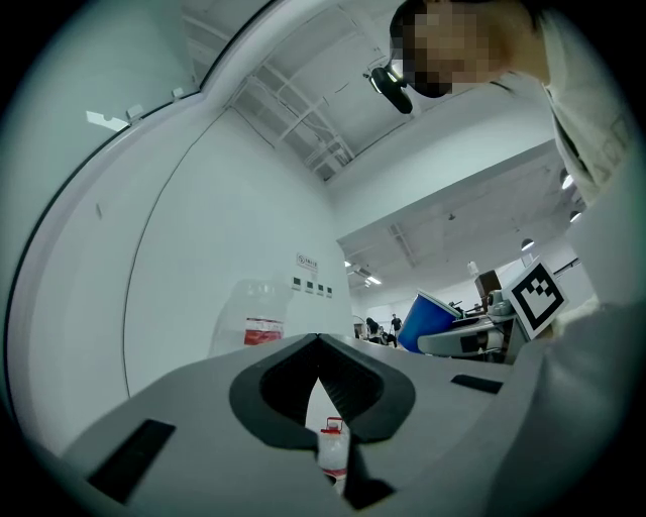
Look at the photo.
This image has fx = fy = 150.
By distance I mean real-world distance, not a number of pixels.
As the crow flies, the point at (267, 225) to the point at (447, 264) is 5.88 m.
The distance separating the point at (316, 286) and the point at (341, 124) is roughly 2.24 m.
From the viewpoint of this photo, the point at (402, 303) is 5.07 m away.
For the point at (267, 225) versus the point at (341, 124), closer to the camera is the point at (267, 225).
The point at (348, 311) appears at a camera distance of 1.59 m.
